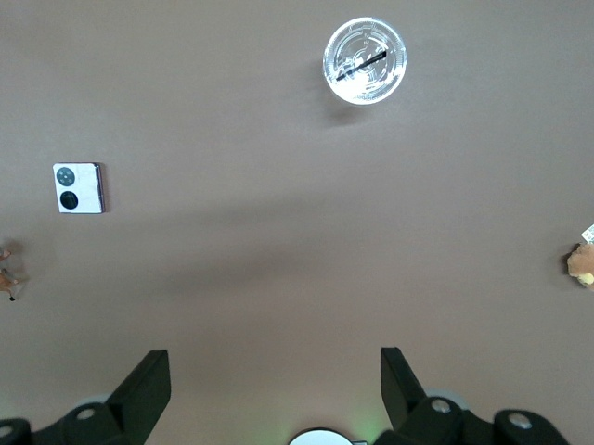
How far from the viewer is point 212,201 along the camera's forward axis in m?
0.618

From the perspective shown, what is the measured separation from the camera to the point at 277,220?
2.031ft

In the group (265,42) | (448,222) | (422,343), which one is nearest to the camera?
(265,42)

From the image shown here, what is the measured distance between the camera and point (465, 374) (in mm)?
662

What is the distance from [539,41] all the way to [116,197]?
2.376ft

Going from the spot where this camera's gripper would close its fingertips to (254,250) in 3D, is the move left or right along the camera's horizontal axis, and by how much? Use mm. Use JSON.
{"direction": "left", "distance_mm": 68}

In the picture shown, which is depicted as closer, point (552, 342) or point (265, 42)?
point (265, 42)

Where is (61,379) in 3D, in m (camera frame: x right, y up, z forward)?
(-0.480, -0.315, 0.718)

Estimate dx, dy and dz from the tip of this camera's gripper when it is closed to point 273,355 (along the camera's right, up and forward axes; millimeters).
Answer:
(-38, -189, 513)

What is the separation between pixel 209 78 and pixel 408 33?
1.043 feet

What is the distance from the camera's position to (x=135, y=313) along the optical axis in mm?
675

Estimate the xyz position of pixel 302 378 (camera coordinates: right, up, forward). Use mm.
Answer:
(5, -296, 685)

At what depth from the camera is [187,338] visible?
2.232ft

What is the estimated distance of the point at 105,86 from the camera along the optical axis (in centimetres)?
58.6

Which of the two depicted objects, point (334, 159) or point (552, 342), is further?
point (552, 342)

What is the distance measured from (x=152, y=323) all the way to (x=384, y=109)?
0.565 metres

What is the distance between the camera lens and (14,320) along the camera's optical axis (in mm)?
693

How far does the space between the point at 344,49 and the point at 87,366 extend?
73.9 centimetres

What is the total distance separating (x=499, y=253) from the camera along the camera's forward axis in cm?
60.9

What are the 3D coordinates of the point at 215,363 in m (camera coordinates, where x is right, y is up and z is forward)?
(-0.161, -0.270, 0.689)

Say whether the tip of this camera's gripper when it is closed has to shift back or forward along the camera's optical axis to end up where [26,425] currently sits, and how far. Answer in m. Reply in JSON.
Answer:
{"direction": "back", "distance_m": 0.065}

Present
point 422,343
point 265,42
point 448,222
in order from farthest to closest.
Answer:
point 422,343
point 448,222
point 265,42

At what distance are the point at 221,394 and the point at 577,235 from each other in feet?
2.308

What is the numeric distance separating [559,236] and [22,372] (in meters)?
1.040

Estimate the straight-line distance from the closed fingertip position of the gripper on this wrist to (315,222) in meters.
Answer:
0.459

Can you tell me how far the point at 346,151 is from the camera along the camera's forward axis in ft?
1.927
